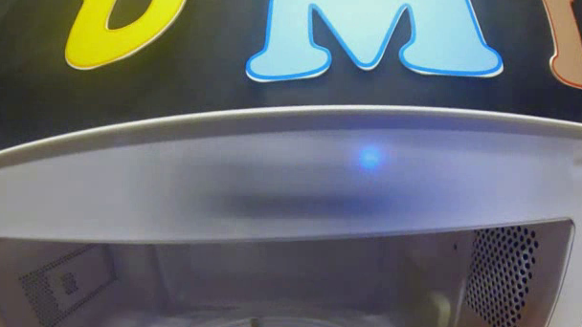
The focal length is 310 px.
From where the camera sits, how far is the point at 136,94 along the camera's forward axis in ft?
1.395

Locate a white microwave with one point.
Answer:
(309, 175)

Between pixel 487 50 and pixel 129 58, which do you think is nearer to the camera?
pixel 487 50

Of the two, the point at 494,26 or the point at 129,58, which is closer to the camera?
the point at 494,26

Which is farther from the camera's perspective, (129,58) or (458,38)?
(129,58)

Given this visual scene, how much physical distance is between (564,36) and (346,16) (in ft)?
1.300

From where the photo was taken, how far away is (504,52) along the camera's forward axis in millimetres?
356

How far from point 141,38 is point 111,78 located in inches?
3.32

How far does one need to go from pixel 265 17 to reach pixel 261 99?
0.144m

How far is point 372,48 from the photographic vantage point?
14.72 inches

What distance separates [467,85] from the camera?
36.0cm

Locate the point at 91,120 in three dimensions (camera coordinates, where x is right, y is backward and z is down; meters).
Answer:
(-0.327, -0.437, -0.095)

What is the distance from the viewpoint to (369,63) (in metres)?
0.375

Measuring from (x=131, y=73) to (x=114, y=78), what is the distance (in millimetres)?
35

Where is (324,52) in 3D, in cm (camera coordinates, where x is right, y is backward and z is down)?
(3.8, -38.4, -16.8)

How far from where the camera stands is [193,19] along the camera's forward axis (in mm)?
416

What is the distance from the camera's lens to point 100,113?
0.435 m

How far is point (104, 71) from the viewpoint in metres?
0.432
